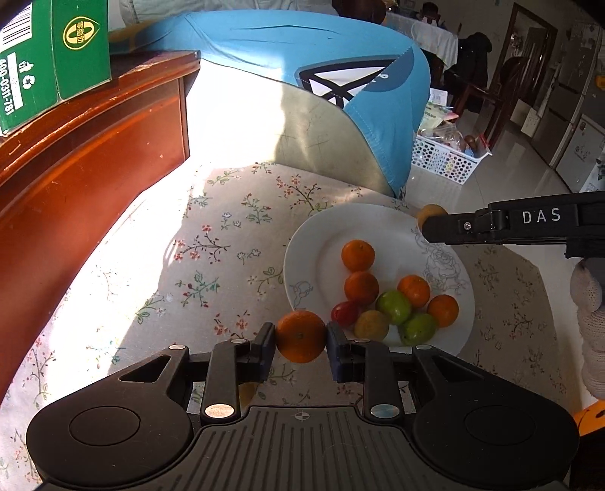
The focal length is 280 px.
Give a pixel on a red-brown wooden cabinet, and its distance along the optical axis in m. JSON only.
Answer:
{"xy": [95, 159], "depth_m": 0.217}

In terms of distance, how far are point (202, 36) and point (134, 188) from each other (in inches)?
8.61

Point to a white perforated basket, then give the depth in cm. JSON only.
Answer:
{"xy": [446, 159], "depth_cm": 105.8}

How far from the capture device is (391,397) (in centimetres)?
6.5

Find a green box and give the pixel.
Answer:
(49,60)

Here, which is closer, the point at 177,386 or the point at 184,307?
the point at 177,386

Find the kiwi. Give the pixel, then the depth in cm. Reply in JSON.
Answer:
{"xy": [429, 213], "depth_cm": 18.7}

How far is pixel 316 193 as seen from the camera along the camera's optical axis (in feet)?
1.132

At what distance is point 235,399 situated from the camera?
0.065 meters

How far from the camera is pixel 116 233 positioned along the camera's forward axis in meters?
0.272

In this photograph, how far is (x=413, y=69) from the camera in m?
0.242

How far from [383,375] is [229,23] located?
0.386 meters

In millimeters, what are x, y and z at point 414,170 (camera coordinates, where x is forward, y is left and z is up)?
(1156, -499, 406)

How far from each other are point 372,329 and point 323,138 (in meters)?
0.243

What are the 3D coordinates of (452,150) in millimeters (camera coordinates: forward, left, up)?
(1009, -629, 469)

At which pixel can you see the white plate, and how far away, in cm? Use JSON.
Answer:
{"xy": [325, 242], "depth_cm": 29.1}

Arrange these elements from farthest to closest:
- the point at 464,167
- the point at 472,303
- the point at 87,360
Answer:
the point at 464,167 > the point at 472,303 > the point at 87,360

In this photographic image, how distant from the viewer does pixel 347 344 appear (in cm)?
10.9

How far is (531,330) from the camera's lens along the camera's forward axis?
260mm

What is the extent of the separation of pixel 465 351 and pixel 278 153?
334 mm

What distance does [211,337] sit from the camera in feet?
0.722

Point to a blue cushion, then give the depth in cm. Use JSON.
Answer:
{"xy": [321, 94], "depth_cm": 28.8}

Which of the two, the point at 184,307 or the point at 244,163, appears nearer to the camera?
the point at 184,307
